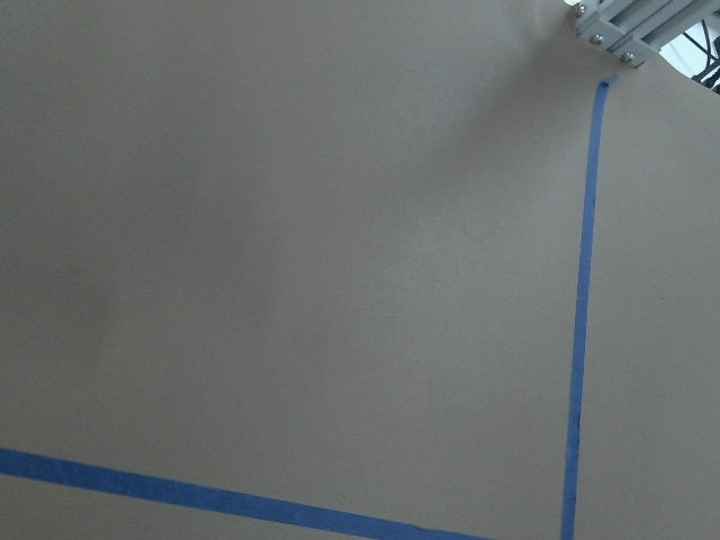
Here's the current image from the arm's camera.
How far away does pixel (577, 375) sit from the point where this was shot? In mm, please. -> 339
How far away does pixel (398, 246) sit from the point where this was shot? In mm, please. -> 313
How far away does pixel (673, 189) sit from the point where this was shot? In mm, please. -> 418
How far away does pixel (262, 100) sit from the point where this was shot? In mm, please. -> 301
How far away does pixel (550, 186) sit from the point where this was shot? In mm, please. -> 370
